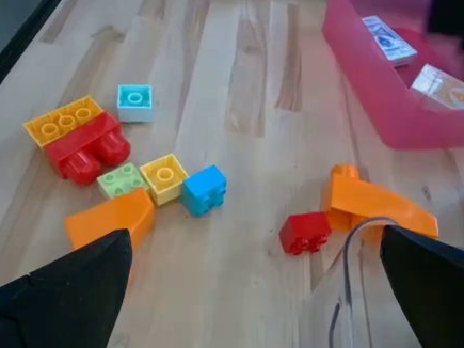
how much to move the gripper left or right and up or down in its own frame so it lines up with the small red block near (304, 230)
The gripper should go 1.8 in to the right and 2.8 in down.
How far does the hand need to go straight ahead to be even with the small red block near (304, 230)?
5.8 in forward.
